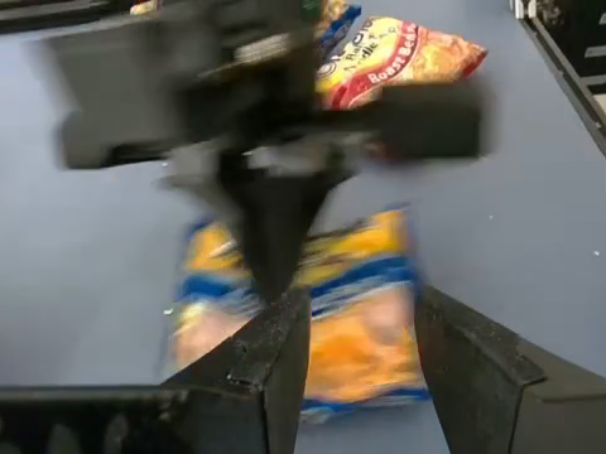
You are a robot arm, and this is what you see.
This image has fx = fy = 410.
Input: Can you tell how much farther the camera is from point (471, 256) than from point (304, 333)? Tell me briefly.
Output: 0.151 m behind.
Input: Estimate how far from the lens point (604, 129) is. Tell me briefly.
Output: Roughly 0.288 m from the viewpoint.
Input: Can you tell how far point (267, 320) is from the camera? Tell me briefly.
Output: Maybe 0.082 m.
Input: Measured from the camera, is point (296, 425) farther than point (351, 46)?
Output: no
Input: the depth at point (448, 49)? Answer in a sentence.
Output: The depth is 0.314 m.
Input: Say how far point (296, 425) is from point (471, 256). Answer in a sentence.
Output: I'd say 0.188 m.
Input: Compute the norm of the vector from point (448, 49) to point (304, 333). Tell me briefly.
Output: 0.299 m
